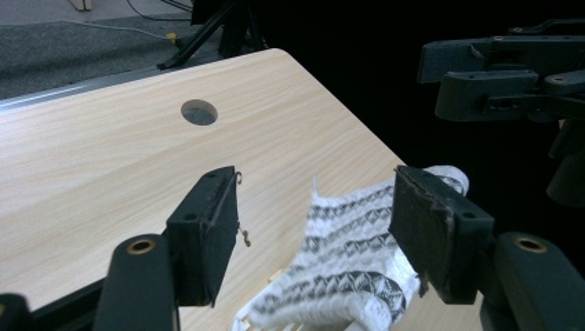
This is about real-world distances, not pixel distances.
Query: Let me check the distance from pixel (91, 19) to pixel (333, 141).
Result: 55.2 in.
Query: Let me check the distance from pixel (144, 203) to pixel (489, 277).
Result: 12.4 in.
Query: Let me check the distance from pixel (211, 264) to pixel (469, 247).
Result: 2.4 in.
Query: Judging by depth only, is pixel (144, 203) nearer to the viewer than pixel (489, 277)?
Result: No.
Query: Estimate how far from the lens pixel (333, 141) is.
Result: 18.7 in.
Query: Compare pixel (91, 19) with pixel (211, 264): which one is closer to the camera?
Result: Pixel (211, 264).
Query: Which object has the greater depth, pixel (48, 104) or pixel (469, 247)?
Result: Pixel (48, 104).
